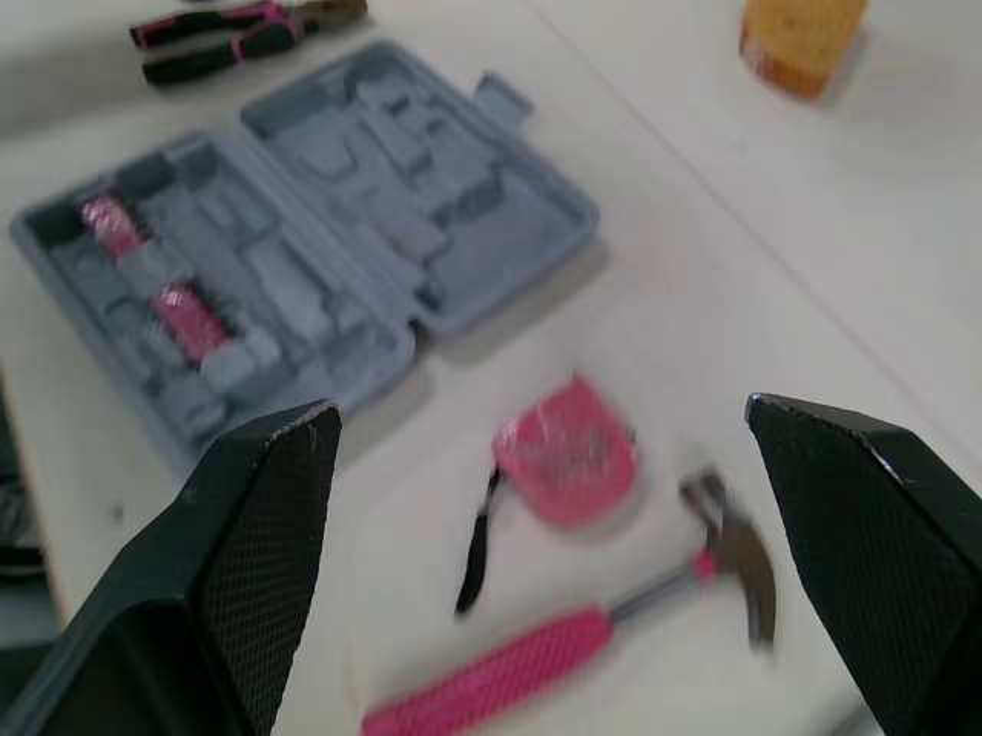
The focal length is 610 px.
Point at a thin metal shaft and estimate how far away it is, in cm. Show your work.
Pixel: (669, 586)
Edges: (609, 617), (695, 573)
Apparent span = sqrt((695 - 609)^2 + (617 - 573)^2) = 97 px
Actual span ≈ 4.2 cm
Depth = focal length * actual span / apparent span = 610 * 4.2 / 97 = 26.4 cm
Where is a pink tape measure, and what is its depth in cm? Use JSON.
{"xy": [568, 456], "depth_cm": 27.4}
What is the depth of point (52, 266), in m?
0.298
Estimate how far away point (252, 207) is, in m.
0.327
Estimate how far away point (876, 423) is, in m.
0.079
